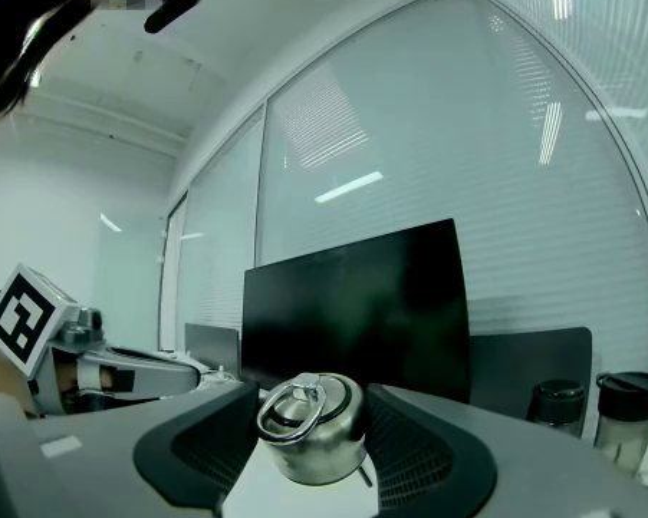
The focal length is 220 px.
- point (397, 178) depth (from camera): 58.8 centimeters
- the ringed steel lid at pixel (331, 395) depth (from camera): 8.1 centimeters
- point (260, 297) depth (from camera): 61.0 centimeters
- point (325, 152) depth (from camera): 79.1 centimeters
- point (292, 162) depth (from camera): 90.9 centimeters
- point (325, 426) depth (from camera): 6.9 centimeters
